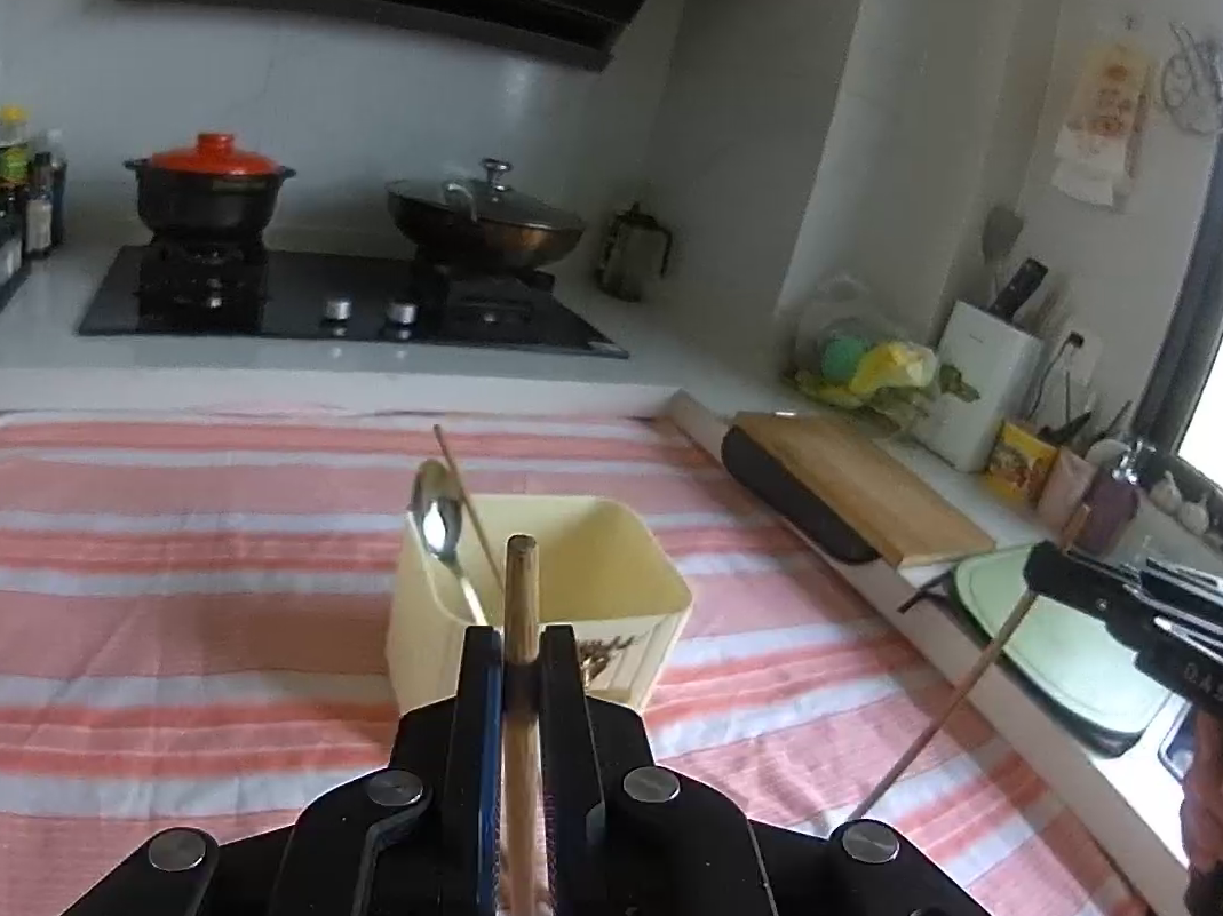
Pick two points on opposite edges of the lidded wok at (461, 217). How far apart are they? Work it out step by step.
True size ≈ 27.4 cm
Opposite edges: (391, 217), (576, 217)
Size in pixels = 576 - 391 = 185 px
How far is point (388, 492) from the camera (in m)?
0.658
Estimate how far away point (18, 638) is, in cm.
38.4
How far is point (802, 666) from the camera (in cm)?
55.4
